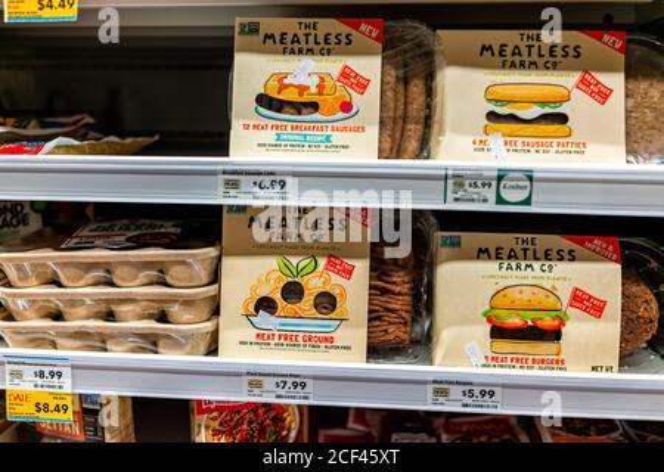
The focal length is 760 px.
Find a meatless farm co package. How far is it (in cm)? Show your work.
Location: (530, 96)
Endpoints: (436, 96), (623, 98)
Apparent size = √((623 − 436)² + (98 − 96)²) = 187 px
Actual size ≈ 14.8 cm
Distance from the camera = focal length × actual size / apparent size = 760 × 14.8 / 187 = 60.1 cm
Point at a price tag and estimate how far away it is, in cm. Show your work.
Location: (489, 188)
Endpoints: (446, 186), (533, 188)
Apparent size = √((533 − 446)² + (188 − 186)²) = 87 px
Actual size ≈ 6.5 cm
Distance from the camera = focal length × actual size / apparent size = 760 × 6.5 / 87 = 56.8 cm
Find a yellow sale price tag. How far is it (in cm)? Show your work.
Location: (39, 406)
Endpoints: (6, 403), (71, 409)
Apparent size = √((71 − 6)² + (409 − 403)²) = 65 px
Actual size ≈ 5.3 cm
Distance from the camera = focal length × actual size / apparent size = 760 × 5.3 / 65 = 62.0 cm
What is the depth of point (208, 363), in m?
0.609
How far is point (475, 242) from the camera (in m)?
0.614
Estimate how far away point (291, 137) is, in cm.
61.1
